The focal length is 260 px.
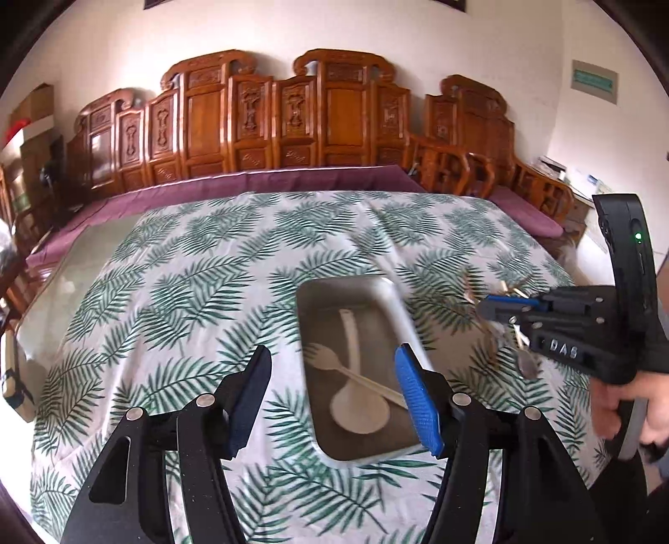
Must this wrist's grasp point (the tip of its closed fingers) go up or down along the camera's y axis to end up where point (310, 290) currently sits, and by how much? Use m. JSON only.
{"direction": "up", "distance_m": 0.028}

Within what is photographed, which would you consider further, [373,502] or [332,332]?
[332,332]

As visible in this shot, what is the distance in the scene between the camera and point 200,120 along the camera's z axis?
957mm

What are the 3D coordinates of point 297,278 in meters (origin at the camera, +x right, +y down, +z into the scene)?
(-0.056, -0.010, 0.391)

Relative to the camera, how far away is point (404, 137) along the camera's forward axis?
3.785 ft

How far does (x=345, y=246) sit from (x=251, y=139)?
966mm

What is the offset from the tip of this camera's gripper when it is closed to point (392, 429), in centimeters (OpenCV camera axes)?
(5.7, 10.6, 8.7)

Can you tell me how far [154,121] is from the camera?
0.889 m

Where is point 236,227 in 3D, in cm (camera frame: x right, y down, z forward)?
(-20.3, -11.8, 49.6)

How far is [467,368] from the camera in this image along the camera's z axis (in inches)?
11.17

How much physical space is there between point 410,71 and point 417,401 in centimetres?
155.0

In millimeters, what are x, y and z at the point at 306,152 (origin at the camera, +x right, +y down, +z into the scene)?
(-135, -647, 1141)

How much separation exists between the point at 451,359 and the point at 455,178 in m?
0.821

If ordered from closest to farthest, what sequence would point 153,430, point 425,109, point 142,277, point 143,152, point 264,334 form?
point 153,430 < point 264,334 < point 142,277 < point 143,152 < point 425,109

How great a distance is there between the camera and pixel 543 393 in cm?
24.5

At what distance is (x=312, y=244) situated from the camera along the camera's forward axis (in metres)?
0.462

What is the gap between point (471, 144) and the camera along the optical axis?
1.206m

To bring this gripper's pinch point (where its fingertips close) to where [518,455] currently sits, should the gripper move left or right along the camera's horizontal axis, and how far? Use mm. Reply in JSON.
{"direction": "right", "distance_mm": 58}

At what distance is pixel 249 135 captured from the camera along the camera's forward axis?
41.28 inches

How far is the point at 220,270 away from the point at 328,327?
0.687ft

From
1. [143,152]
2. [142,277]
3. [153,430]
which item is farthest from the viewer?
[143,152]

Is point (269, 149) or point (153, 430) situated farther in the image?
point (269, 149)

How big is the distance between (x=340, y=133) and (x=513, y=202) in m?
0.961

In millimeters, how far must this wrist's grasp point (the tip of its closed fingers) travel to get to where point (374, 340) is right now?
190

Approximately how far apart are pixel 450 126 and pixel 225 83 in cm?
122.2

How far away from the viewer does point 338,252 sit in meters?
0.447

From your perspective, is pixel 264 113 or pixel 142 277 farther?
pixel 264 113
